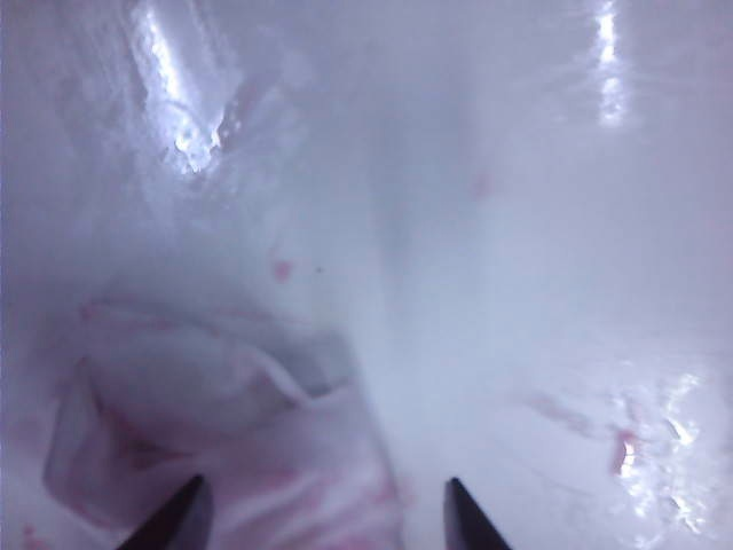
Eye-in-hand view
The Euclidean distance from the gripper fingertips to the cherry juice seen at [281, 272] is 6.3 cm.
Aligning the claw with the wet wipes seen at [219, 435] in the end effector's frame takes 3.3 cm to the left and 2.6 cm down.
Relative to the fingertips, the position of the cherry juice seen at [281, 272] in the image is higher.
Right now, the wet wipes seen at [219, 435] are 5.6 cm from the gripper tips.
